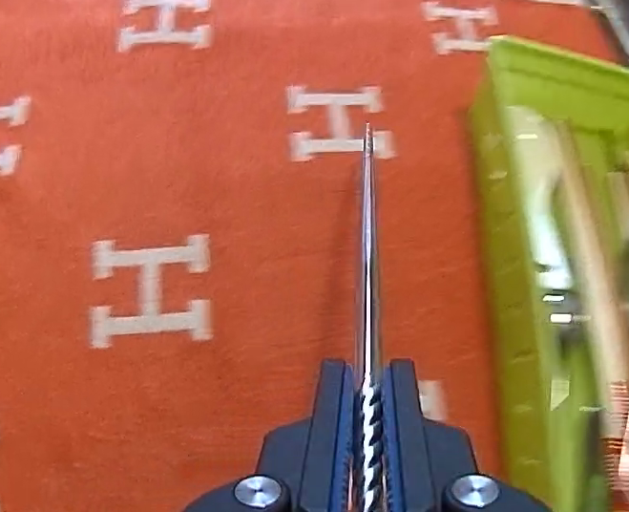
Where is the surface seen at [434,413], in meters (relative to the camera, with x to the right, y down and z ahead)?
(0.047, 0.064, 0.227)

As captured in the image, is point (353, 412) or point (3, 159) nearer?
point (353, 412)

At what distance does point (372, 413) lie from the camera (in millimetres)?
109

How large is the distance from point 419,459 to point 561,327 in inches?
7.16

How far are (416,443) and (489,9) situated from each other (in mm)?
327

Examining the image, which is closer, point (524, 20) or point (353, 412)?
point (353, 412)

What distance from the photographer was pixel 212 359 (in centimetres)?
22.1

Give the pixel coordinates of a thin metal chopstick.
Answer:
[368,286]

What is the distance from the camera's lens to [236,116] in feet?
0.89

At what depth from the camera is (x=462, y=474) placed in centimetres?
8.5

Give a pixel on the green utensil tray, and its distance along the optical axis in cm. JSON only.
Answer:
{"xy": [505, 228], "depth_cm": 24.0}

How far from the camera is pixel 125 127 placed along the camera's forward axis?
0.26 metres

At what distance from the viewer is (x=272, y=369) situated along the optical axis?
0.735ft

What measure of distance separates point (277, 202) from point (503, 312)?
0.354ft

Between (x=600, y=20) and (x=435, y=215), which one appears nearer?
(x=435, y=215)

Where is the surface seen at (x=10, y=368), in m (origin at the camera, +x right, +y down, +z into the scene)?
(-0.119, 0.045, 0.204)

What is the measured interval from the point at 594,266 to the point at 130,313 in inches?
8.29

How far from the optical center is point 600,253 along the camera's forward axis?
266mm

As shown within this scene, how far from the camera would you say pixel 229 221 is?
247 millimetres

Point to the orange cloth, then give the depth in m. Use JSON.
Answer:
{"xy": [4, 238], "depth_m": 0.224}
